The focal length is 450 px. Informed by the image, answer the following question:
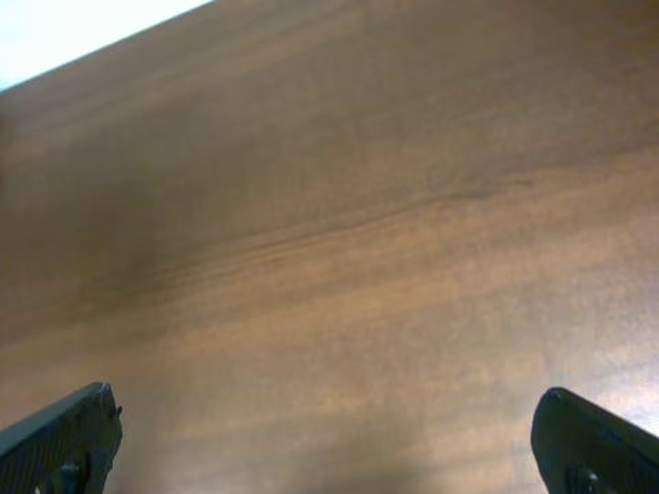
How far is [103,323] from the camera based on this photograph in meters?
0.56

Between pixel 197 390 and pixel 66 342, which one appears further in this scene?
pixel 66 342

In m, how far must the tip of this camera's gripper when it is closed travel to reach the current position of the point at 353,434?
0.40

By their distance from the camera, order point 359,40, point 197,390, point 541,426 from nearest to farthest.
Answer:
point 541,426, point 197,390, point 359,40

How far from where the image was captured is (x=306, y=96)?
58.1 centimetres

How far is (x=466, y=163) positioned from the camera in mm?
505

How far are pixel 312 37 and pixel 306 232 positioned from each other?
279 millimetres

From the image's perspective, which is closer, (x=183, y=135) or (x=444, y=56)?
(x=444, y=56)

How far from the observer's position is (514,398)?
16.97 inches

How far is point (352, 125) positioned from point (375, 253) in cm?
16.8

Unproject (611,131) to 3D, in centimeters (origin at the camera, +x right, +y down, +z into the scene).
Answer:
(30.2, -12.4, 47.5)

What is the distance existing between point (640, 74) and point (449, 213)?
25.6cm

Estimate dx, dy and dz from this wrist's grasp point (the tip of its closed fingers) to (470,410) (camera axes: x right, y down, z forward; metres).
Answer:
(0.139, 0.127, 0.343)

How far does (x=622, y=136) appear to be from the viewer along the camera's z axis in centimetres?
47.1

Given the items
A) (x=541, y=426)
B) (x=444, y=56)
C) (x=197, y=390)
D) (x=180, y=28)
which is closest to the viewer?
(x=541, y=426)

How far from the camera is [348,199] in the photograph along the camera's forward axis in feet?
1.73

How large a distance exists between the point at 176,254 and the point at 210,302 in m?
0.08

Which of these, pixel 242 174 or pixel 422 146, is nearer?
pixel 422 146

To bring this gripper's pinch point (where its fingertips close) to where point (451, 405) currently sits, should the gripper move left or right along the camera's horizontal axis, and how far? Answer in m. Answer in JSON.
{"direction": "right", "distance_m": 0.122}

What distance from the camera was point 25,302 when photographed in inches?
23.76

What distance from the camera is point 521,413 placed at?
426 mm

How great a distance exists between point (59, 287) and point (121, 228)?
116mm

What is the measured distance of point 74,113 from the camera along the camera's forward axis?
2.224 ft

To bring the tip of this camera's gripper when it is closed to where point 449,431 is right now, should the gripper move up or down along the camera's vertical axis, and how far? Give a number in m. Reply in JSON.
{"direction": "down", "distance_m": 0.147}

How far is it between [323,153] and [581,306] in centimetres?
33.0

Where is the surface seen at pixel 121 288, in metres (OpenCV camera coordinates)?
(-0.269, 0.054, 0.572)

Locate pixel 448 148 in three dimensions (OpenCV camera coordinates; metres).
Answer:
(0.137, -0.113, 0.514)
